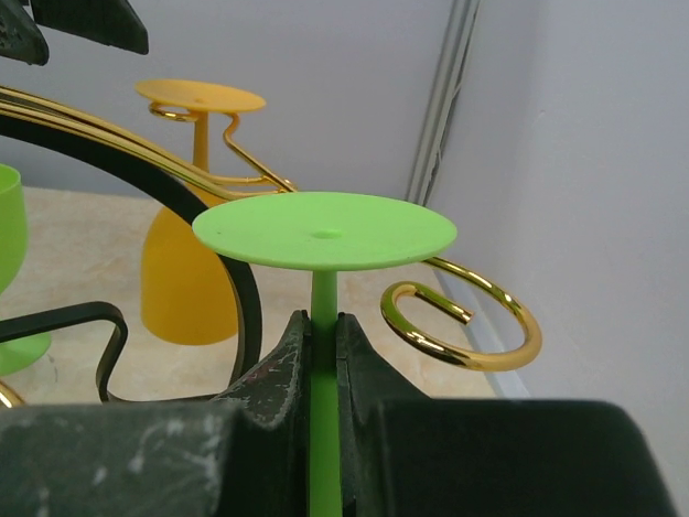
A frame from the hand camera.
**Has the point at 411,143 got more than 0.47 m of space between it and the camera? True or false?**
True

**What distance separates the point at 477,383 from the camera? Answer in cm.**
45.7

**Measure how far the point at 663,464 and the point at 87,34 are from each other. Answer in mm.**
445

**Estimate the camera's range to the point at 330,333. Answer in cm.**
12.2

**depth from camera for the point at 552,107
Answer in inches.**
18.0

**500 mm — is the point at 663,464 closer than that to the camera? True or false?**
True

